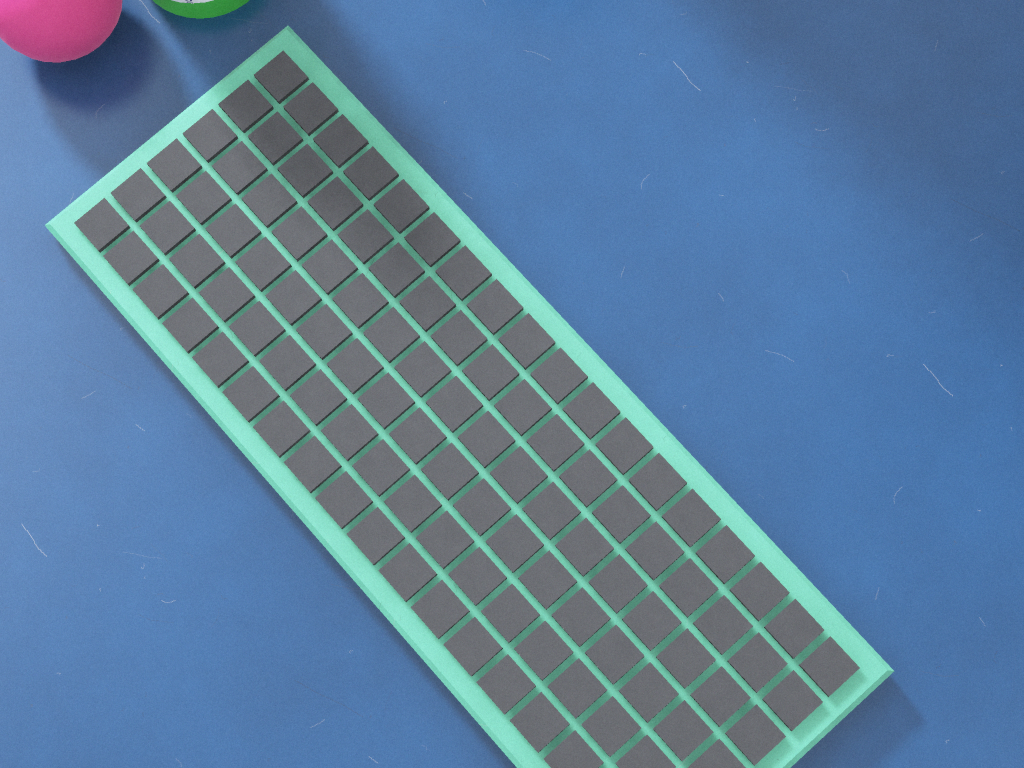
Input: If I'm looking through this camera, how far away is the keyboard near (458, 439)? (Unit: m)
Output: 0.741 metres
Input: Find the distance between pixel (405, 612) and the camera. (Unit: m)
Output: 0.726 metres
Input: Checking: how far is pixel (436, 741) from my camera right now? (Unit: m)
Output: 0.727 metres
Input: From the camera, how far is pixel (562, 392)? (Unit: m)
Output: 0.741 metres
